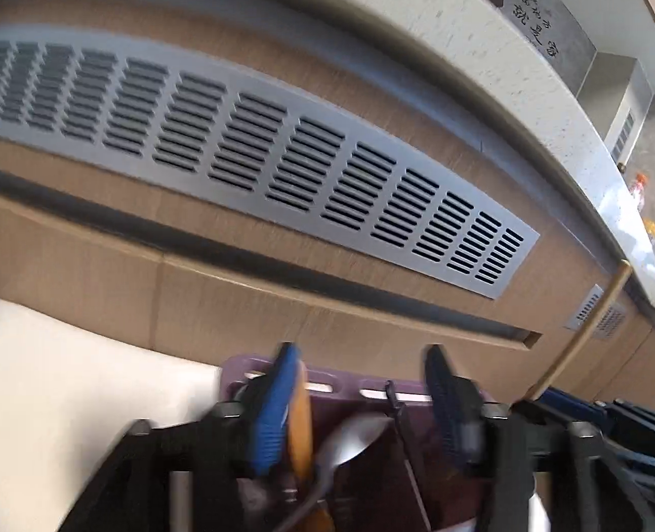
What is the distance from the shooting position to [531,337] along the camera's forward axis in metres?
0.350

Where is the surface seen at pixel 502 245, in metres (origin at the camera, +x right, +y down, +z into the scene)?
(0.152, -0.018, 0.240)

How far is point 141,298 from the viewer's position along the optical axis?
204 millimetres

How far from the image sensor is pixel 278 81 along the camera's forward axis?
148 millimetres

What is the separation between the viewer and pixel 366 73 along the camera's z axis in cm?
15.3

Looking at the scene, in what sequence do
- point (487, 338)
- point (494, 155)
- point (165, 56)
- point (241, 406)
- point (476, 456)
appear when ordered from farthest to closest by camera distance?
point (487, 338), point (494, 155), point (165, 56), point (241, 406), point (476, 456)

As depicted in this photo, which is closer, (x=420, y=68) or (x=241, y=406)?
(x=241, y=406)

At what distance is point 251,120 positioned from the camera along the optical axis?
0.157 meters

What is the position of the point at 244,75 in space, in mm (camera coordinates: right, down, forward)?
(-47, -103, 142)

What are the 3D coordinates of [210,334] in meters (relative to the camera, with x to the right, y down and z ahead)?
(-0.094, 0.054, 0.232)

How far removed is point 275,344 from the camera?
0.825 ft

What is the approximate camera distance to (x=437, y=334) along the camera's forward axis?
0.285 m

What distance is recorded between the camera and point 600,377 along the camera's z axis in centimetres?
49.3

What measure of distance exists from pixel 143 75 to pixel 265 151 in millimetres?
90

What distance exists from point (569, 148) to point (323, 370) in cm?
23.6

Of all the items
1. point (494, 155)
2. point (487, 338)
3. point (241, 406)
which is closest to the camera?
point (241, 406)

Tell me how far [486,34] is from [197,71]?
6.43 inches

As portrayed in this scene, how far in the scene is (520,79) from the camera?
14.0 cm

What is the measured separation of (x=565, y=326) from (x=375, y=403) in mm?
377

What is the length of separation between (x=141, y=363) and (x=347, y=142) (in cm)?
22.5

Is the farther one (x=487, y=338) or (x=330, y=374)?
(x=487, y=338)

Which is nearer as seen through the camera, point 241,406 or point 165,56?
point 241,406

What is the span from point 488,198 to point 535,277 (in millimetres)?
129
